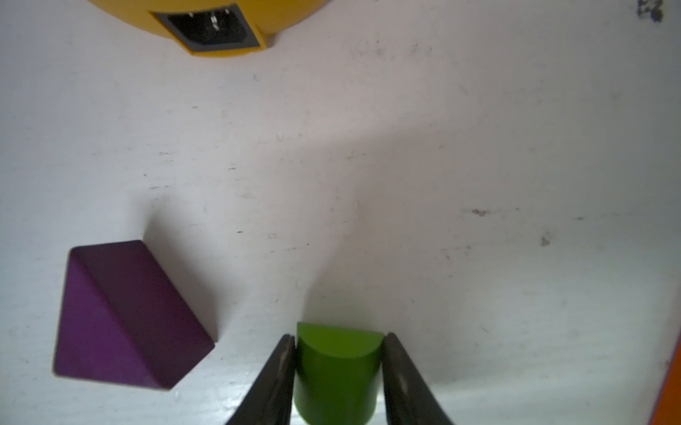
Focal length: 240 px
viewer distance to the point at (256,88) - 107mm
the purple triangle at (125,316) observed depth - 86mm
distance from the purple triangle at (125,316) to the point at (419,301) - 114mm
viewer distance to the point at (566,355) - 99mm
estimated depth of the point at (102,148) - 109mm
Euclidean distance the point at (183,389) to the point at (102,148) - 110mm
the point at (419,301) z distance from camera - 104mm
